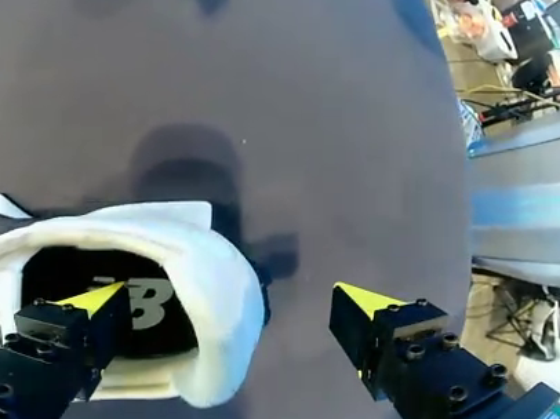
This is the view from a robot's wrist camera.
the surface at (185,95) observed depth: 17.9 centimetres
distance camera to the surface at (250,146): 19.3 centimetres
direct distance the surface at (257,64)–the surface at (250,146): 6.4 centimetres
lens-to-surface at (262,284) distance: 19.6 centimetres
the surface at (87,57) depth value: 15.5 centimetres
the surface at (300,258) camera range: 20.5 centimetres
